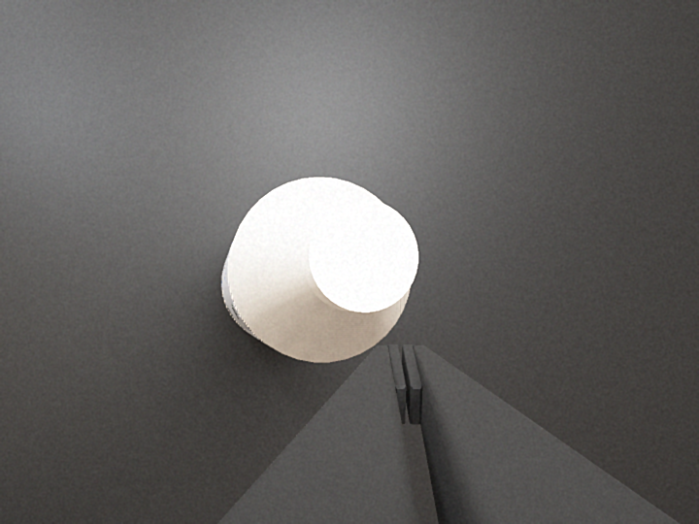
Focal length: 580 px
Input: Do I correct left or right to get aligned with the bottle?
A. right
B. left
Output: B
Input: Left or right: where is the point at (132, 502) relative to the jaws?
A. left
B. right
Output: A
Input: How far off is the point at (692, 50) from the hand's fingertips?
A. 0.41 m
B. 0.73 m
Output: A
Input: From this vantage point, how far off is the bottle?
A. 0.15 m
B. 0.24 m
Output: A
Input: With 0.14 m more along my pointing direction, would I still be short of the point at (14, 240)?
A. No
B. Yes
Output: B
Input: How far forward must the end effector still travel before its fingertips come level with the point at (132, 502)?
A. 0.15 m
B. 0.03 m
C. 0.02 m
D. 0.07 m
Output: A
